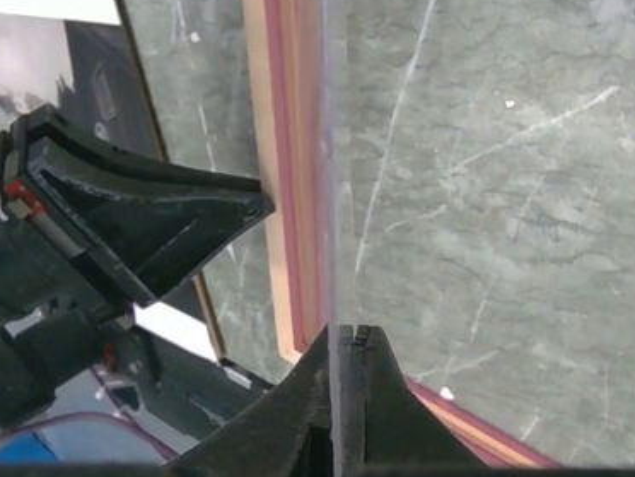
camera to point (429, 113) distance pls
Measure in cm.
Point (429, 113) sits about 32.9 cm away.
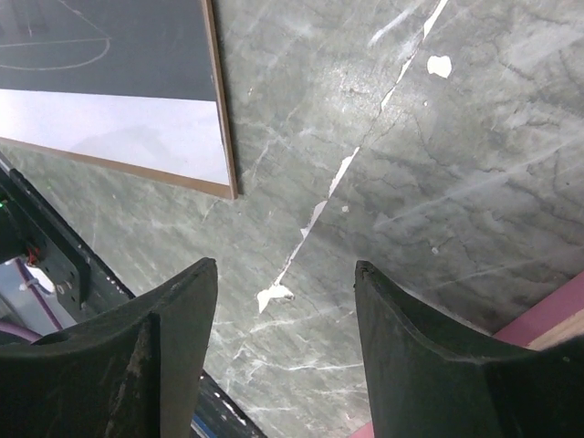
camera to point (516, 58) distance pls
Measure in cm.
Point (516, 58) sits about 10.0 cm away.
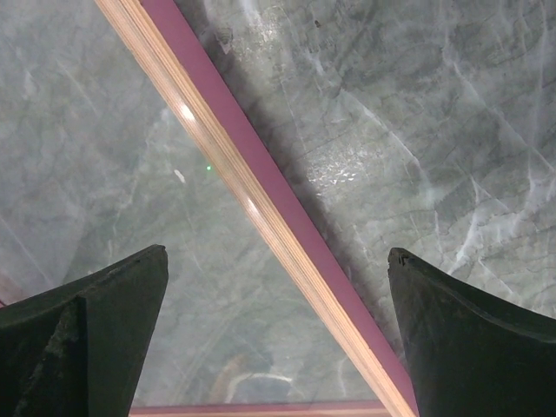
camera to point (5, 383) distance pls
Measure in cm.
Point (5, 383) sits about 6.7 cm away.
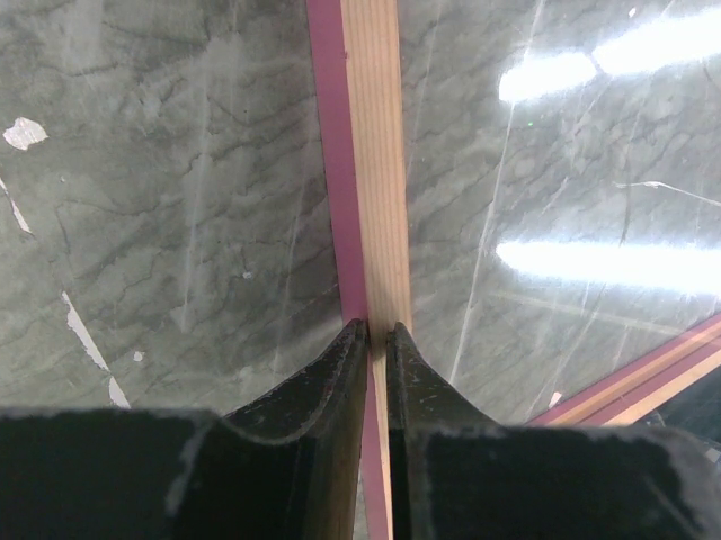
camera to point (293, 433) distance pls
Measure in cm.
Point (293, 433) sits about 6.8 cm away.
